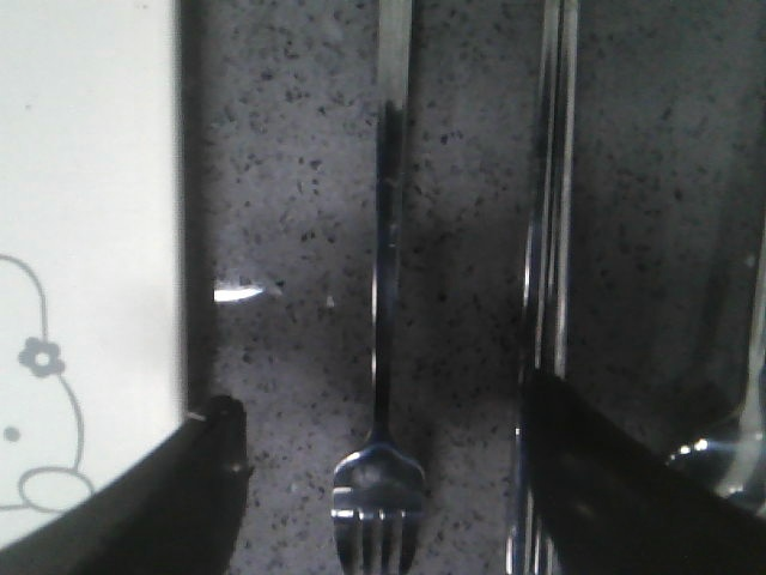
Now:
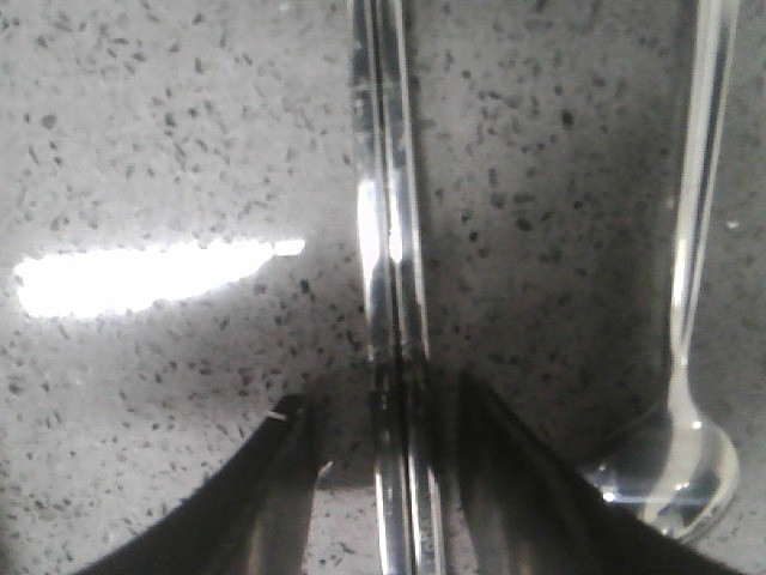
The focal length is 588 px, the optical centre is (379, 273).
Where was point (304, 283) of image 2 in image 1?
[475, 296]
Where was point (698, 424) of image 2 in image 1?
[760, 436]
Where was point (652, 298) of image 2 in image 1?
[731, 331]
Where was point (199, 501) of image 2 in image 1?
on the gripper
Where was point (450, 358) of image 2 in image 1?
[576, 365]
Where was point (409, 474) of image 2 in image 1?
hidden
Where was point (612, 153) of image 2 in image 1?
[708, 222]
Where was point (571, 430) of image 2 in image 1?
[663, 431]
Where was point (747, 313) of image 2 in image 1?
out of view
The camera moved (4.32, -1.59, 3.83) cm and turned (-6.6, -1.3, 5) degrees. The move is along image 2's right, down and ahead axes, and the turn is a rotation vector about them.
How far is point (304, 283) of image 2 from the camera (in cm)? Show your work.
Same point in image 1: (475, 296)
Lens distortion: small
Corrected for the turn = (475, 296) rotated by (6.6, 1.3, -5) degrees = (488, 219)
Parallax in x = 488 - 304 = 184 px
Pixels from centre = 488 - 379 = 109 px
Depth = (focal length * move right - pixels from centre * move ahead) / parallax = (588 * 4.32 - 109 * 3.83) / 184 = (2540.16 - 417.47) / 184 = 2122.69 / 184 = 11.5 cm
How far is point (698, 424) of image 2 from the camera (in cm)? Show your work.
Same point in image 1: (760, 436)
Lens distortion: small
Corrected for the turn = (760, 436) rotated by (6.6, 1.3, -5) degrees = (780, 333)
Parallax in y = 333 - 424 = -91 px
Pixels from centre = 333 - 273 = 60 px
Depth = (focal length * move down - pixels from centre * move ahead) / parallax = (588 * (-1.59) - 60 * 3.83) / (-91) = (-934.92 - 229.8) / (-91) = -1164.72 / (-91) = 12.8 cm
